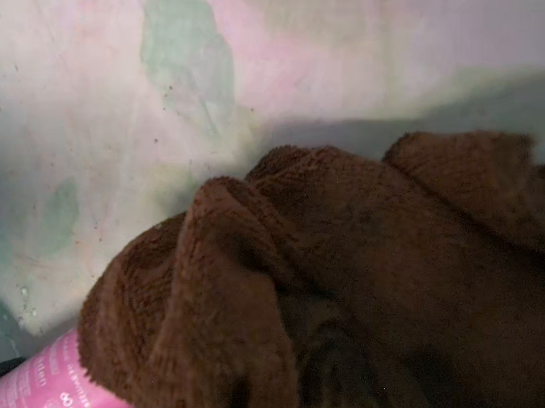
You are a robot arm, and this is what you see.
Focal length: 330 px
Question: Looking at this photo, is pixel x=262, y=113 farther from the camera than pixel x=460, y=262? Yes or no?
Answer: Yes

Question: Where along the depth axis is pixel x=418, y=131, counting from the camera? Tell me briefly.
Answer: About 10.0 centimeters.

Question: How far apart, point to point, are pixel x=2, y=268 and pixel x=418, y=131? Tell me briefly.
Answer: roughly 18.4 centimeters

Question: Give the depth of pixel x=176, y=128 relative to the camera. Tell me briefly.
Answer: 11.7 centimeters.

